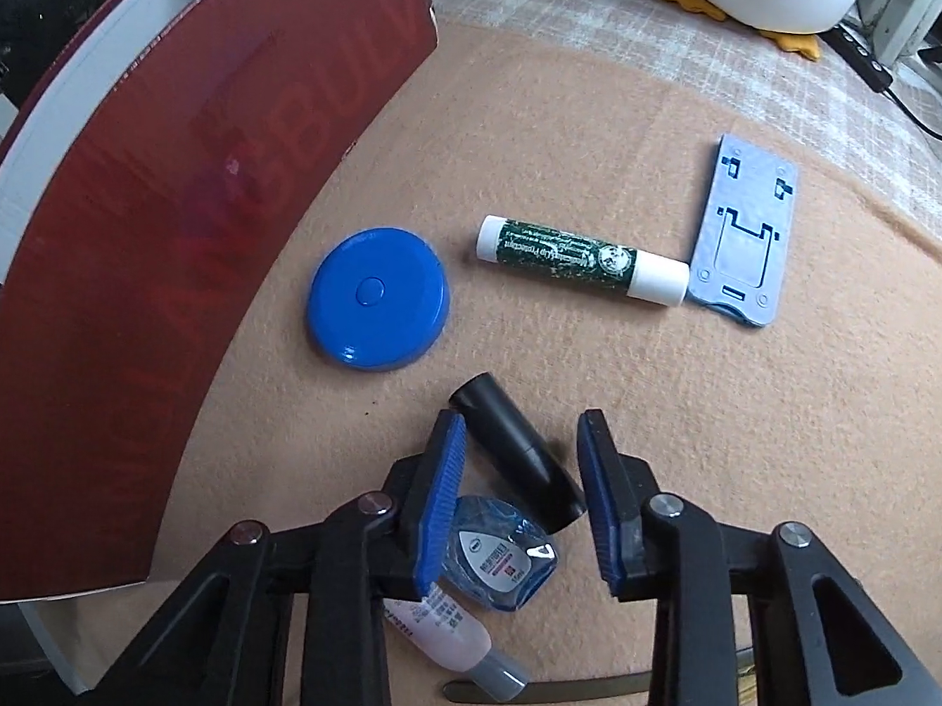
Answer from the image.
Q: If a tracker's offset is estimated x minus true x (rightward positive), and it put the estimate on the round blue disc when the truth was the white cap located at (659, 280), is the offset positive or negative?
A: negative
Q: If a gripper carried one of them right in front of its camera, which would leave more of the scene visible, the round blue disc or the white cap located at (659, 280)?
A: the white cap
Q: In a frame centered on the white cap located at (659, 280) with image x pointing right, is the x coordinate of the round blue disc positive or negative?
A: negative
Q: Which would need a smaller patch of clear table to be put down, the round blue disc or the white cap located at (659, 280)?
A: the white cap
